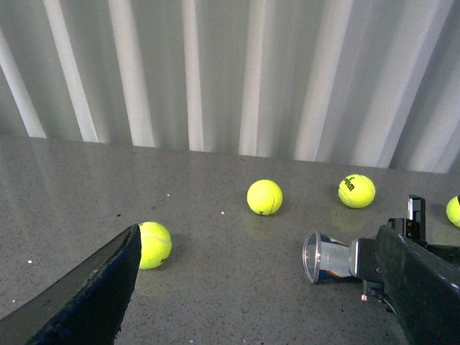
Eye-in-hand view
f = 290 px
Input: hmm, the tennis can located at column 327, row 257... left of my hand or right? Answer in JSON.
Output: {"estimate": "right"}
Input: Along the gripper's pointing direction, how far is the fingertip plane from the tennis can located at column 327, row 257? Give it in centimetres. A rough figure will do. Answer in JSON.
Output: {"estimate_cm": 20}
